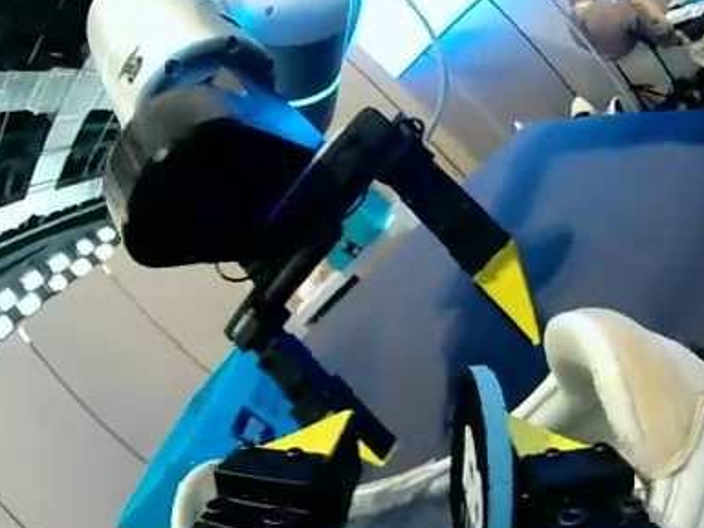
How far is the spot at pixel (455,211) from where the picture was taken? 0.139 meters
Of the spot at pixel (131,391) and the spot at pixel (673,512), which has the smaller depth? the spot at pixel (673,512)
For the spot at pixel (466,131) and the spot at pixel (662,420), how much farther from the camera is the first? 1.892 meters
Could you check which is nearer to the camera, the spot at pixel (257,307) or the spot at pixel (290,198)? the spot at pixel (290,198)
